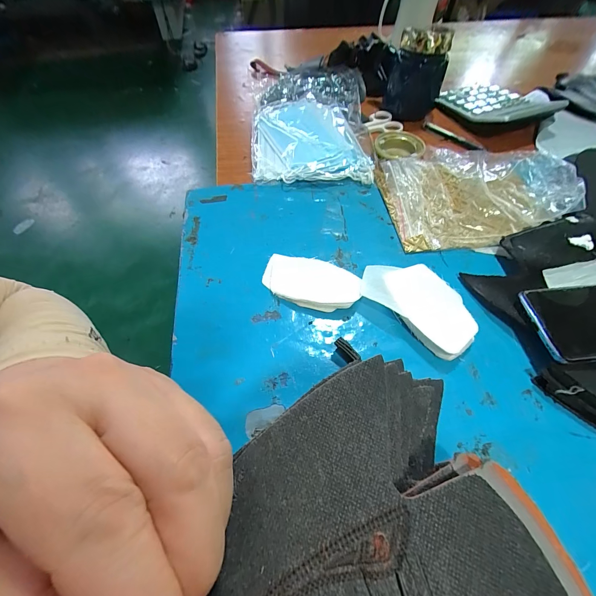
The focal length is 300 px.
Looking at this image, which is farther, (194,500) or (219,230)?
(219,230)

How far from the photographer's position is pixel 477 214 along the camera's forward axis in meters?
0.37

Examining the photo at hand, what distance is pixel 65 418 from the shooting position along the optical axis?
3.17 inches

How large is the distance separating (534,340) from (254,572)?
27.8 cm

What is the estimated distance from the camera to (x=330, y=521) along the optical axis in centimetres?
11.6

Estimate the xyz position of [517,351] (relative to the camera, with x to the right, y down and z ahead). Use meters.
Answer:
(0.203, 0.050, 0.275)

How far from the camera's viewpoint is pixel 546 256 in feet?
1.01

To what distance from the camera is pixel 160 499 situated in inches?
3.07

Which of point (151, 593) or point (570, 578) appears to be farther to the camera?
point (570, 578)

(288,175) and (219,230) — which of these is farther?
(288,175)

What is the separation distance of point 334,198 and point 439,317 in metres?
0.21

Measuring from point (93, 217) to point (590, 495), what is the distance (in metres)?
2.04

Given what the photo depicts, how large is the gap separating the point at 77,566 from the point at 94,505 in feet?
0.04

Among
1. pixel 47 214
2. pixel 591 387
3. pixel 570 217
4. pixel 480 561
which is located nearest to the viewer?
pixel 480 561

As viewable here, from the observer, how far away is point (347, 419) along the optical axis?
5.28 inches

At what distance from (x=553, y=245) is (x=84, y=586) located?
1.375ft

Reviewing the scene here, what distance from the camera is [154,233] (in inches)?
60.62

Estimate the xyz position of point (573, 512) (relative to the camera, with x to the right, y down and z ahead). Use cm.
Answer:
(19.6, 15.3, 21.1)

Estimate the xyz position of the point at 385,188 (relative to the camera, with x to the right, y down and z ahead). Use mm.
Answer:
(117, -146, 399)

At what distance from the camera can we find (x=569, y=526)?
20.7cm

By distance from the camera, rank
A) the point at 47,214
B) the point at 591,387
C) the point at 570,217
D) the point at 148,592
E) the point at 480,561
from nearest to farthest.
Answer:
the point at 148,592 → the point at 480,561 → the point at 591,387 → the point at 570,217 → the point at 47,214

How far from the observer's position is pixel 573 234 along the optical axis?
313mm

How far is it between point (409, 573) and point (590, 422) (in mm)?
239
